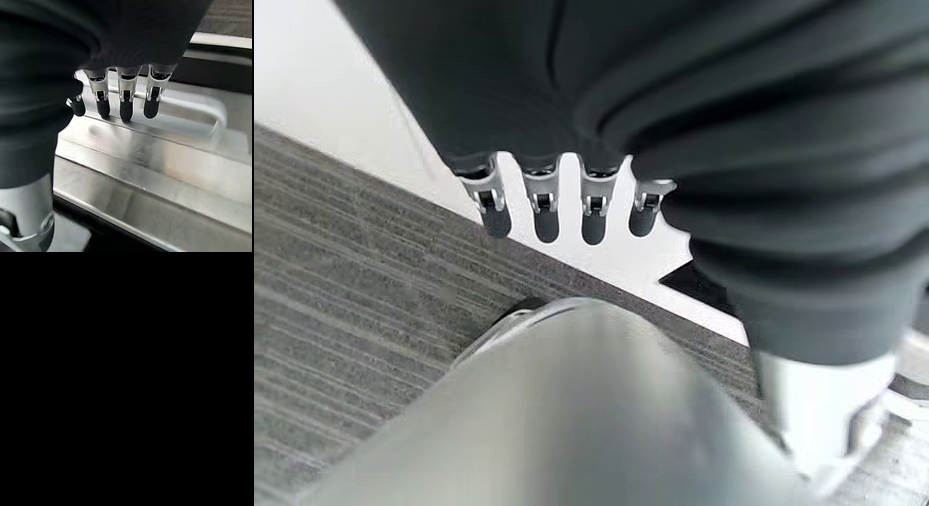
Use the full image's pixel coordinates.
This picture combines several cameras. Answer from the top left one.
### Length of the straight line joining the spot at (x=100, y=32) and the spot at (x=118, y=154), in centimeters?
10.2cm.

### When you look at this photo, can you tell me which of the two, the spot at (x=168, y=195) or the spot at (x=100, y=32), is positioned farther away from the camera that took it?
The spot at (x=168, y=195).

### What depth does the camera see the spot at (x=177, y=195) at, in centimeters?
11.9cm.

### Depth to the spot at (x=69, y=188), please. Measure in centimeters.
12.6cm.

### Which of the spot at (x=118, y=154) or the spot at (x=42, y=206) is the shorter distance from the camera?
The spot at (x=42, y=206).

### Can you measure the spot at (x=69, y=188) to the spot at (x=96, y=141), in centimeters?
4.6cm.

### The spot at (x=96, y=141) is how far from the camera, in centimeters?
15.0cm.

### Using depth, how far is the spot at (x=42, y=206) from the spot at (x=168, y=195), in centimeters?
8.8cm.

